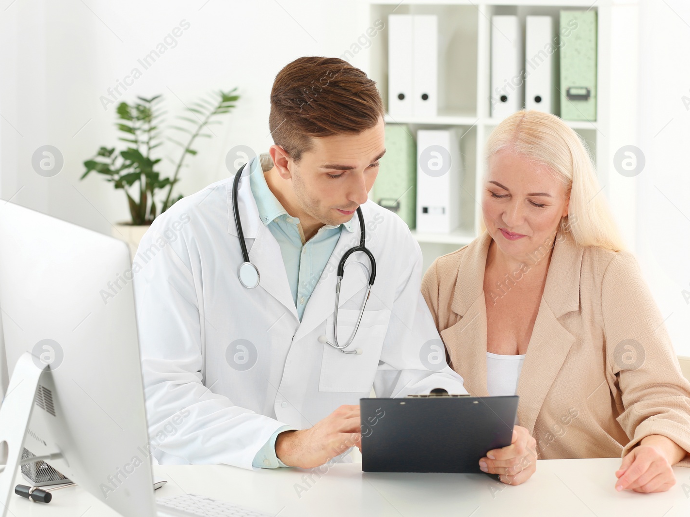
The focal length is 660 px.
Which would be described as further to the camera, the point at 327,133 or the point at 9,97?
the point at 9,97

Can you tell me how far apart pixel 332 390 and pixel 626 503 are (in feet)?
2.32

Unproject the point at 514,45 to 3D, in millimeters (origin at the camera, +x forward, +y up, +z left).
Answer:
(2549, 822, -655)

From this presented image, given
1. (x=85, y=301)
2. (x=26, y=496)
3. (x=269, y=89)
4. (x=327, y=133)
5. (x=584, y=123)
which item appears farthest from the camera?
(x=269, y=89)

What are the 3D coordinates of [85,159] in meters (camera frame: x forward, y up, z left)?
(3.18, 0.48, 1.26)

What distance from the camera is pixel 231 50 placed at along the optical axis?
10.3ft

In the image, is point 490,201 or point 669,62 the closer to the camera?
point 490,201

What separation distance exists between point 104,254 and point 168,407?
2.04 ft

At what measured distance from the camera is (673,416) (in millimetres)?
1388

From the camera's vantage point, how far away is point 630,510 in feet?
3.65

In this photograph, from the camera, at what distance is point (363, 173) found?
1520mm

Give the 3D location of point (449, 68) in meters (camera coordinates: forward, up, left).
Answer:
(2.89, 0.83, -0.46)

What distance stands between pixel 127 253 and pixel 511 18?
85.3 inches

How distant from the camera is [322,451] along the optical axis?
121cm

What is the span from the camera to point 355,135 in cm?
147

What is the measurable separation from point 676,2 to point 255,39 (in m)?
1.79

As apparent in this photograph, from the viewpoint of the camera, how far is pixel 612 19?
253cm

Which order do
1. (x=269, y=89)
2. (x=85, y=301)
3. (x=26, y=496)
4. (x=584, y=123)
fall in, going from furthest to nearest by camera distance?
(x=269, y=89) → (x=584, y=123) → (x=26, y=496) → (x=85, y=301)

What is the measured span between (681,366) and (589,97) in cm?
125

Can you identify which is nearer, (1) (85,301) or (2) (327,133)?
(1) (85,301)

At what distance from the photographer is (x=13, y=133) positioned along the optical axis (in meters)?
2.84

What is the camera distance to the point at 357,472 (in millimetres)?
1269

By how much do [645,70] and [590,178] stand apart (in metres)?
1.19
